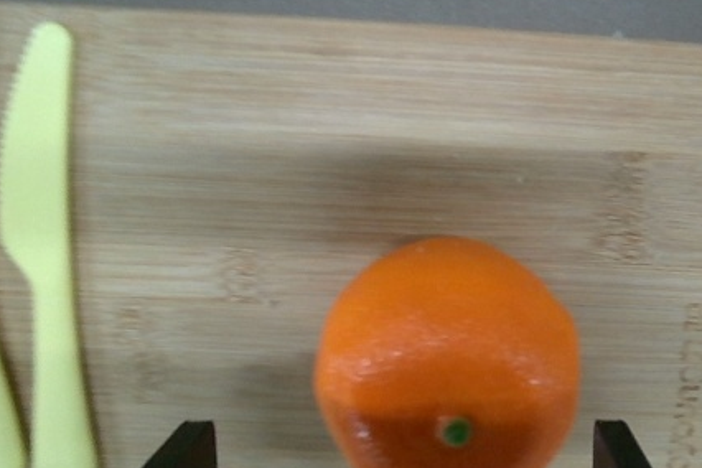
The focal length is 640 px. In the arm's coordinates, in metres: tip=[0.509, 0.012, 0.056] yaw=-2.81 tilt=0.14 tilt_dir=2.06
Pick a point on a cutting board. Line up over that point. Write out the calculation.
Cutting board: at (256, 154)
Going straight down, the gripper lands at: (407, 434)
Error right in the image ≈ -0.047 m
Error up in the image ≈ 0.066 m
Image right, in the arm's axes = (cos(yaw), sin(yaw)) = (cos(-2.81), sin(-2.81)) = (-0.946, -0.326)
Image up, in the arm's axes = (-sin(yaw), cos(yaw)) = (0.326, -0.946)
Move = error right × image right + error up × image up = -0.047 × (-0.946, -0.326) + 0.066 × (0.326, -0.946) = (0.066, -0.047) m
Goal = tip + move = (0.509, 0.012) + (0.066, -0.047) = (0.575, -0.035) m
Length of the move = √(0.066² + (-0.047)²) = 0.081 m
Lined up before moving (within 0.02 m)? 0.081 ≥ 0.02, so no
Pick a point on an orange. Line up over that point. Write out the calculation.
Orange: at (447, 376)
Going straight down, the gripper lands at: (407, 434)
Error right in the image ≈ 0.011 m
Error up in the image ≈ 0.019 m
Image right, in the arm's axes = (cos(yaw), sin(yaw)) = (cos(-2.81), sin(-2.81)) = (-0.946, -0.326)
Image up, in the arm's axes = (-sin(yaw), cos(yaw)) = (0.326, -0.946)
Move = error right × image right + error up × image up = 0.011 × (-0.946, -0.326) + 0.019 × (0.326, -0.946) = (-0.004, -0.022) m
Goal = tip + move = (0.509, 0.012) + (-0.004, -0.022) = (0.505, -0.010) m
Length of the move = √((-0.004)² + (-0.022)²) = 0.022 m
Lined up before moving (within 0.02 m)? 0.022 ≥ 0.02, so no
